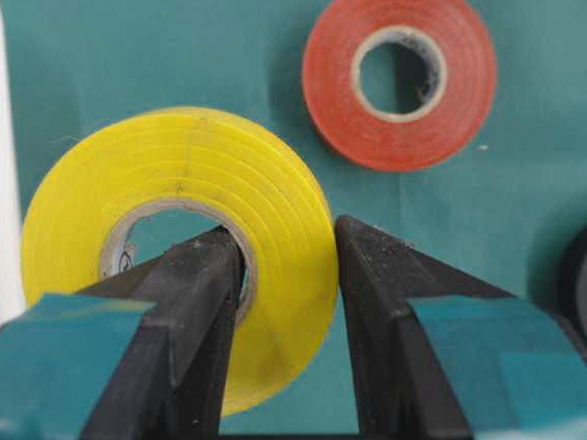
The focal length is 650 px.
(1) Give a pixel on a yellow tape, and its distance along the optical axis in mm.
Solution: [281, 232], 142 mm
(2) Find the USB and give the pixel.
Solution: No USB in view, so I can't say.
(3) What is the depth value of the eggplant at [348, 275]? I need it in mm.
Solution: I can't spot any eggplant.
